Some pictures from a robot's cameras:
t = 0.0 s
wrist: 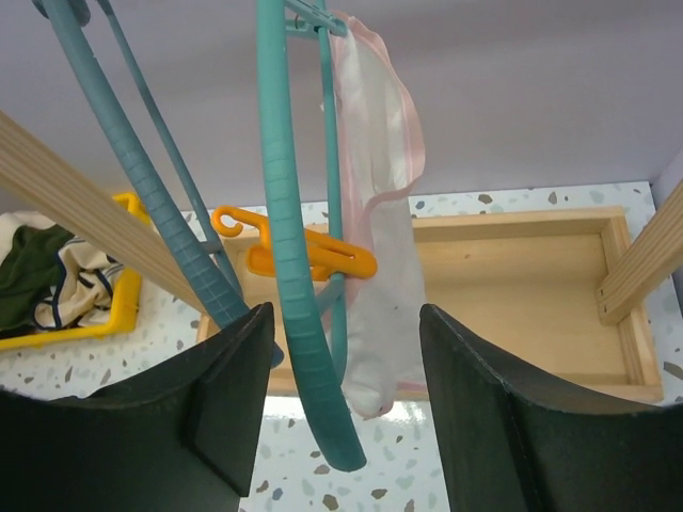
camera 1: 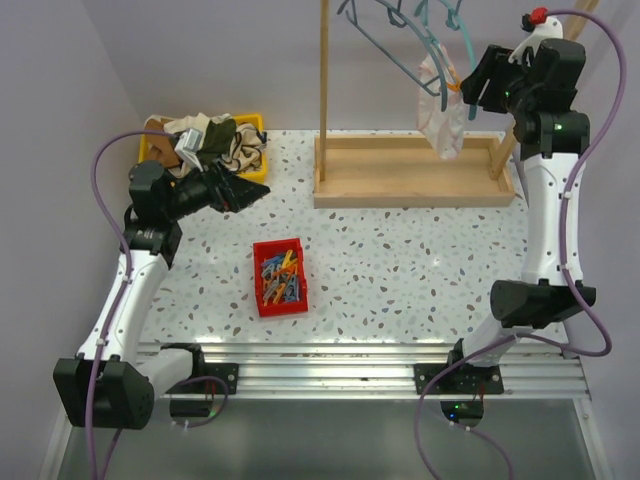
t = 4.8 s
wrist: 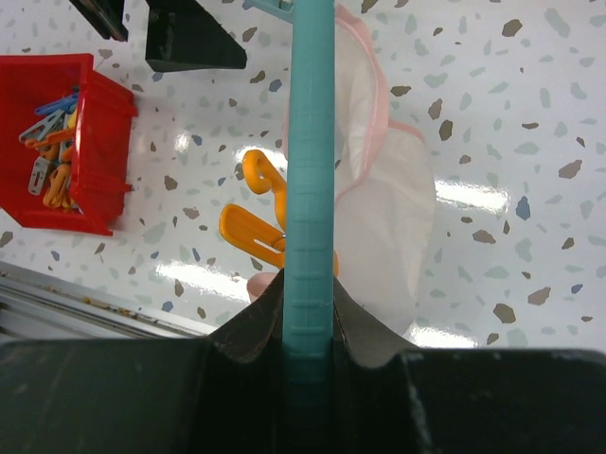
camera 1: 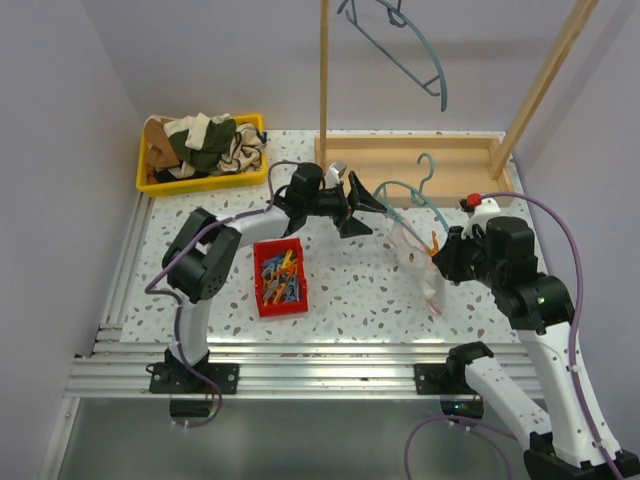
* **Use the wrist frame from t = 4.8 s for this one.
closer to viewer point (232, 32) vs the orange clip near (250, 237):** the orange clip near (250, 237)
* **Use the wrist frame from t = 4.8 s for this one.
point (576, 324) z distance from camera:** 33.4 cm
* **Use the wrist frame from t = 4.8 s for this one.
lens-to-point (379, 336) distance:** 8.1 cm
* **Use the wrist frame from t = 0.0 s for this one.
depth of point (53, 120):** 57.2 cm
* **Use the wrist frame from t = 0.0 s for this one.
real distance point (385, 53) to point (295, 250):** 22.1 cm
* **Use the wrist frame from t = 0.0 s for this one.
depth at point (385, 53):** 28.7 cm
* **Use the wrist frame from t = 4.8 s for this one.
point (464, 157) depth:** 35.8 cm
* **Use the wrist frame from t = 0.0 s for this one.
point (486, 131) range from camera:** 52.5 cm
